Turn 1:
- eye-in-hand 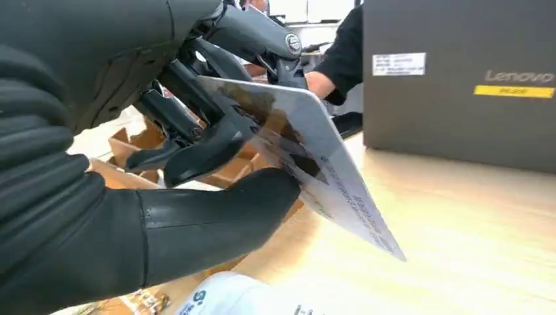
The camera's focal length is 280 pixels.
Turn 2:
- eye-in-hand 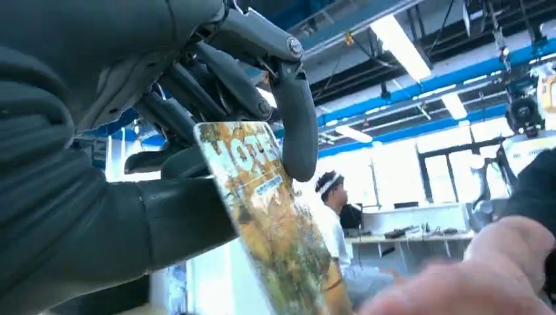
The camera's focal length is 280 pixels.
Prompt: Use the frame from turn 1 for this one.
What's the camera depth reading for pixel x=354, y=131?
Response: 52.7 centimeters

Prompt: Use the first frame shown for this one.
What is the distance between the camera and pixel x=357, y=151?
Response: 46.7 centimeters

